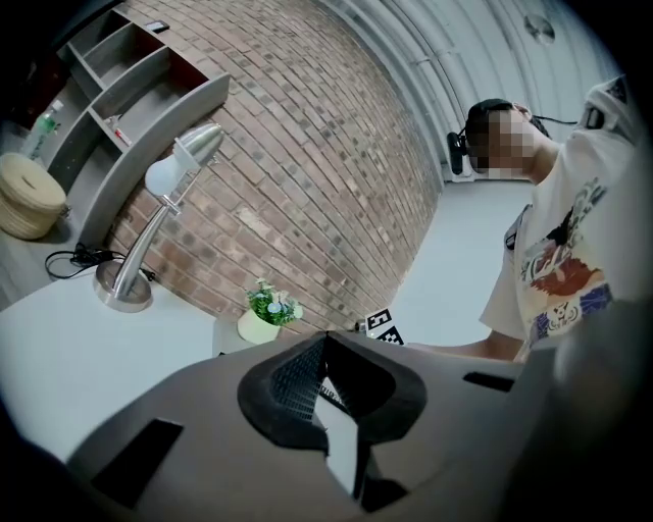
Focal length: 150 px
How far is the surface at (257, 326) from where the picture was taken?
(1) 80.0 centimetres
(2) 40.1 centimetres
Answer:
2
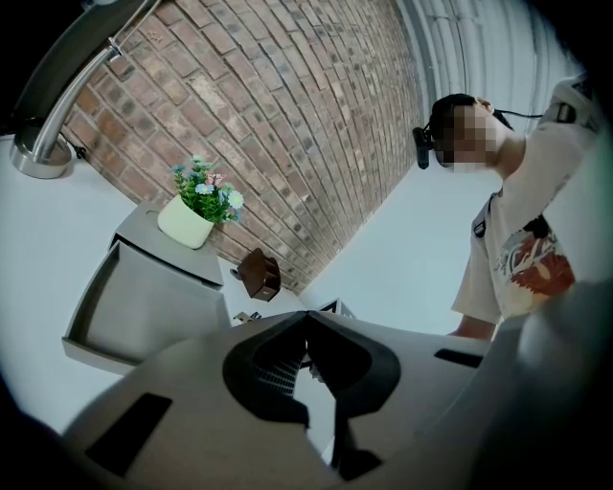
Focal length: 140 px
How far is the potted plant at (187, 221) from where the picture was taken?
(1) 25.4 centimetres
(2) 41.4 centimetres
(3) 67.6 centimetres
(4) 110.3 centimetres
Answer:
1
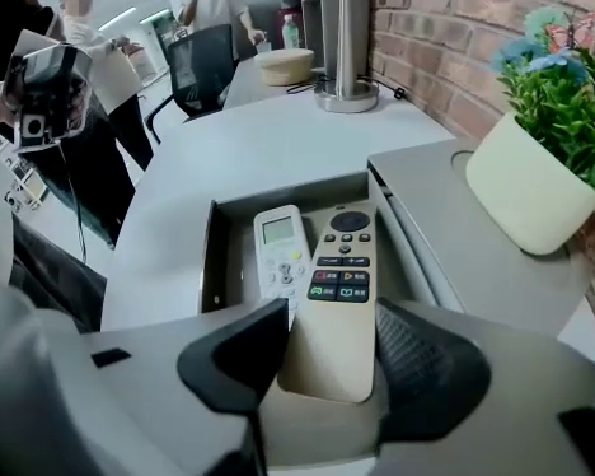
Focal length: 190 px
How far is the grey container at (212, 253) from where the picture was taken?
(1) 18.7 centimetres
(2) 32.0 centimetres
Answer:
1
